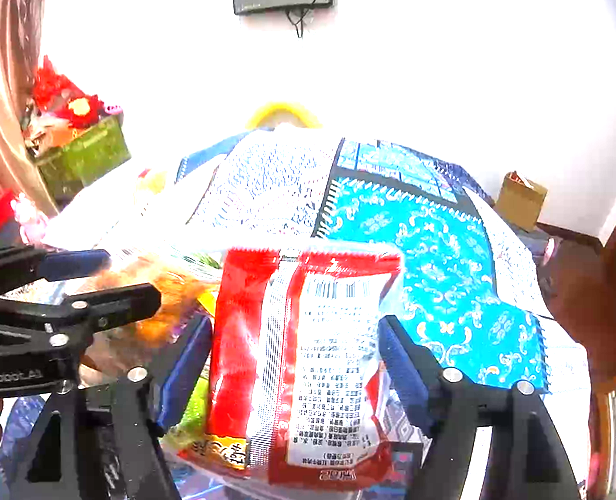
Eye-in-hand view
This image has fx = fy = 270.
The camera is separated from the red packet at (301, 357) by 9 cm.
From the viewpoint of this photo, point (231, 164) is 39 cm away.
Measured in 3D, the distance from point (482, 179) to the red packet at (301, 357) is 141 cm.
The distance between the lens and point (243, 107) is 113 cm.
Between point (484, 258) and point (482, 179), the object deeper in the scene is point (482, 179).
